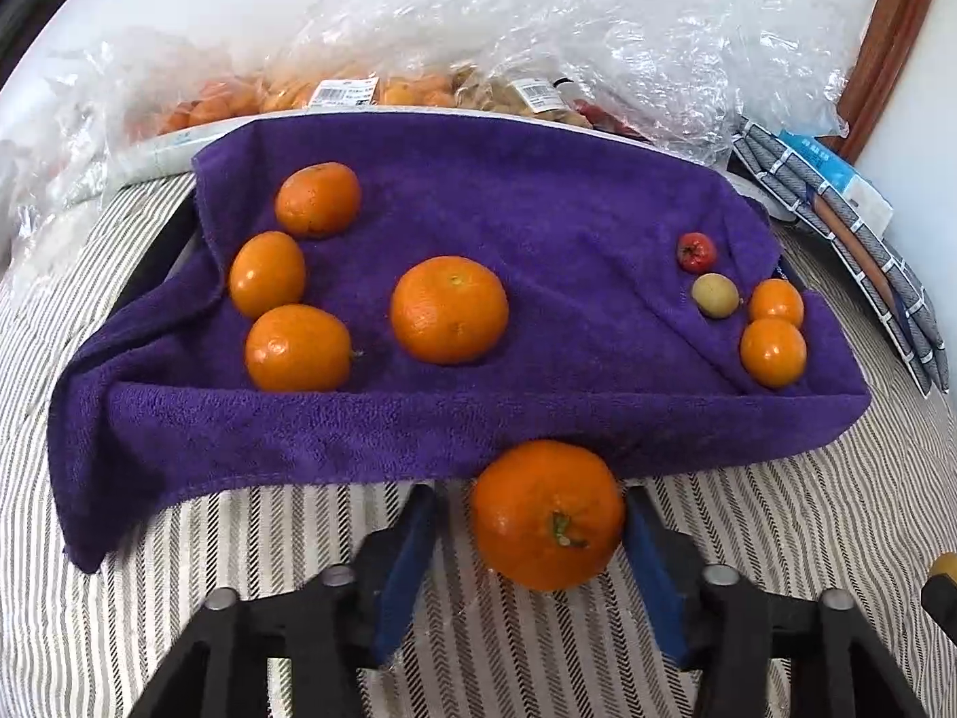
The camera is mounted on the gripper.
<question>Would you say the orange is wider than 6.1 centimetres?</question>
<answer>nope</answer>
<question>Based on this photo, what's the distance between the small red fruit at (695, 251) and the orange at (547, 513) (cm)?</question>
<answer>approx. 17.8 centimetres</answer>
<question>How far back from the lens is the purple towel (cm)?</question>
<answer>approx. 21.2 centimetres</answer>
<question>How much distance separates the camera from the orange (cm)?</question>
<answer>approx. 9.6 centimetres</answer>
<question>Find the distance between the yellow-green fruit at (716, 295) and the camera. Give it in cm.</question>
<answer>approx. 18.8 centimetres</answer>
